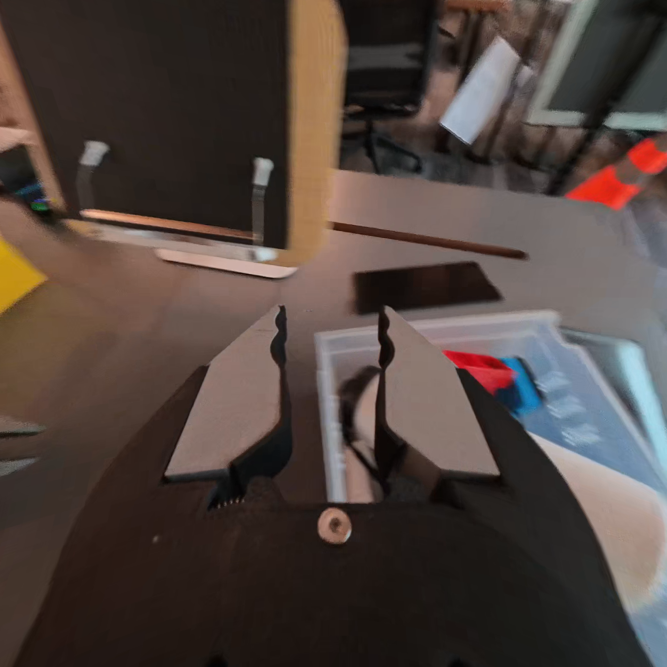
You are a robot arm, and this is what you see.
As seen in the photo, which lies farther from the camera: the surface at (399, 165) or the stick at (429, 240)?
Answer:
the surface at (399, 165)
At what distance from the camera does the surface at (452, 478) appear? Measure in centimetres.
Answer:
approx. 6.2 cm
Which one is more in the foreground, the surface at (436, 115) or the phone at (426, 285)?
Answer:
the phone at (426, 285)
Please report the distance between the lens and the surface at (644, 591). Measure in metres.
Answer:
approx. 0.140 m
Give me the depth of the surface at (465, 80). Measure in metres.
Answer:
approx. 1.901 m
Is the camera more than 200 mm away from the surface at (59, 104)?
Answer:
yes
